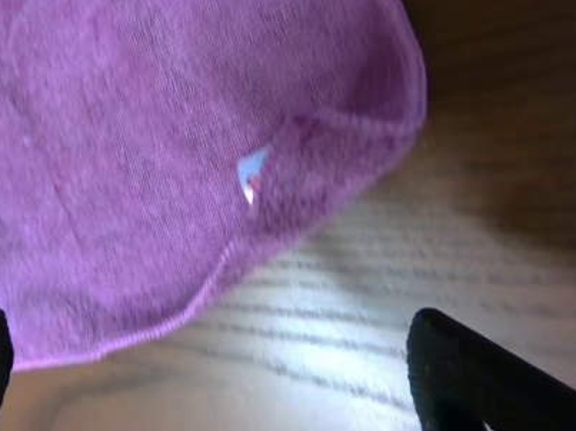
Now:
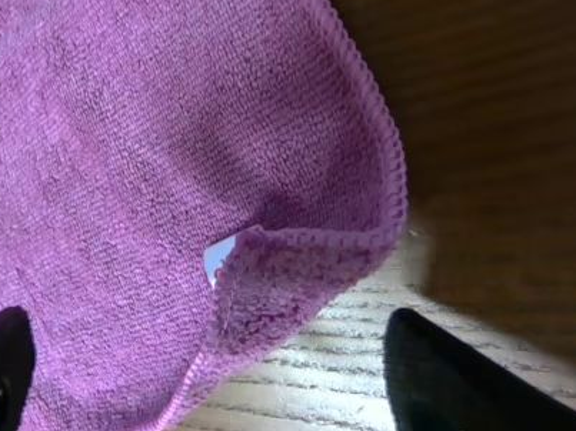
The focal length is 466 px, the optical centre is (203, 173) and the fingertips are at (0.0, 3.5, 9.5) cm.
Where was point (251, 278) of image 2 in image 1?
[292, 158]
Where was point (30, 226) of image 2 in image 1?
[72, 145]
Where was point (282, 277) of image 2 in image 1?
[318, 160]
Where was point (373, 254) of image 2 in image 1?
[396, 142]
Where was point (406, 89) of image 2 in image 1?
[431, 20]
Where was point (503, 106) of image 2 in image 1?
[511, 37]
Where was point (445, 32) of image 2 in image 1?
out of view
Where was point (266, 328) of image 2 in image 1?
[298, 213]
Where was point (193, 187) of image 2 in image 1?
[231, 105]
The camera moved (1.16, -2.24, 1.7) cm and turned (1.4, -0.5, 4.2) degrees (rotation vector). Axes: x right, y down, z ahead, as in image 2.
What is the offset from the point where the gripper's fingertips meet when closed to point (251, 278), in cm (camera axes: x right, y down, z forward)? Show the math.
Match in image 1: (292, 158)
Lens distortion: small
Without the rotation = (292, 158) rotated by (-1.4, 0.5, -4.2) degrees = (295, 163)
Shift in y = 163 - 278 = -115 px
Pixels from centre = 163 - 173 = -10 px
Depth = (focal length × move down - pixels from centre × move ahead) / shift = (466 × (-2.24) - (-10) × 1.7) / (-115) = (-1043.84 - (-17)) / (-115) = -1026.84 / (-115) = 8.9 cm
Right of the camera = (x - centre x) × depth / focal length = (251 - 203) × 8.9 / 466 = 0.9 cm
Down from the camera = (y - centre y) × depth / focal length = (278 - 173) × 8.9 / 466 = 2.0 cm
From the fingertips = (right, down, depth) - fingertips = (0.9, 2.0, 8.9) - (0.0, 3.5, 9.5) = (0.9, -1.5, -0.6) cm
Between the fingers? maybe
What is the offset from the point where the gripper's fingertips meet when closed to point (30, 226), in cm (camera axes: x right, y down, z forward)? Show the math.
Match in image 1: (72, 145)
Lens distortion: small
Without the rotation = (72, 145) rotated by (-1.4, 0.5, -4.2) degrees = (75, 166)
Shift in y = 166 - 226 = -60 px
Pixels from centre = 166 - 173 = -7 px
Depth = (focal length × move down - pixels from centre × move ahead) / shift = (466 × (-2.24) - (-7) × 1.7) / (-60) = (-1043.84 - (-11.9)) / (-60) = -1031.94 / (-60) = 17.2 cm
Right of the camera = (x - centre x) × depth / focal length = (30 - 203) × 17.2 / 466 = -6.4 cm
Down from the camera = (y - centre y) × depth / focal length = (226 - 173) × 17.2 / 466 = 2.0 cm
From the fingertips = (right, down, depth) - fingertips = (-6.4, 2.0, 17.2) - (0.0, 3.5, 9.5) = (-6.4, -1.5, 7.7) cm
Between the fingers? no
